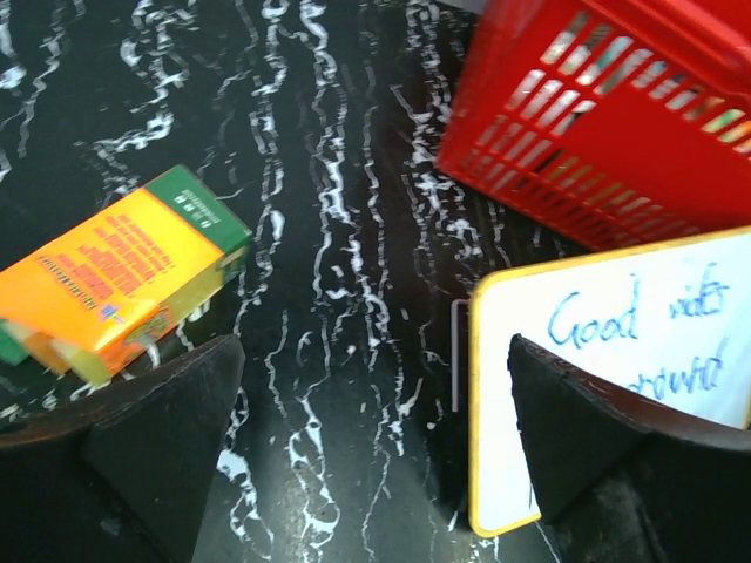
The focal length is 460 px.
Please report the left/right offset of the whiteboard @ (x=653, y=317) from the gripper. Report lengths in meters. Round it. 0.21 meters right
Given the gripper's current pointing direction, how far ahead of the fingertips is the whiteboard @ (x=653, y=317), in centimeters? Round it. about 12 centimeters
